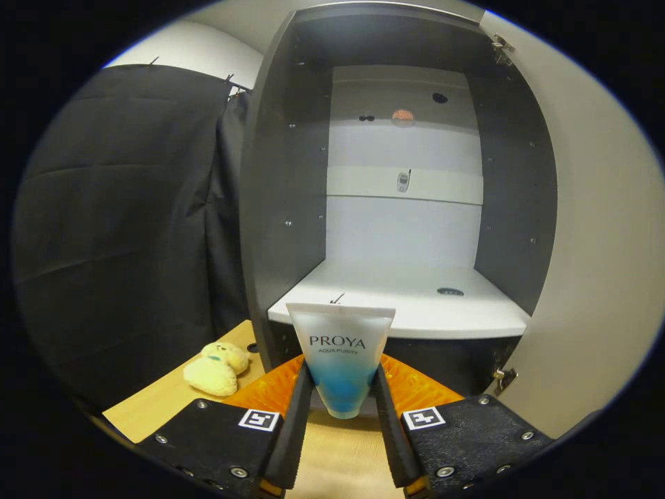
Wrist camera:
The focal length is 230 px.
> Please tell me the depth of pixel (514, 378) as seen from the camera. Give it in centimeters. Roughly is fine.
Approx. 17 centimeters.
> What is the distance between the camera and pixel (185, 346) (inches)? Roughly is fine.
Approx. 29 inches.
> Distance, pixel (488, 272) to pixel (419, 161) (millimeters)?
Approx. 297 millimeters.
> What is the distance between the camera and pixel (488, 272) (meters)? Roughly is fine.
Approx. 0.36 meters.
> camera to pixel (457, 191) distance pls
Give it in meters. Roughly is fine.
Approx. 0.42 meters.
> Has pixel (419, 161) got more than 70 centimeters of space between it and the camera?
No.
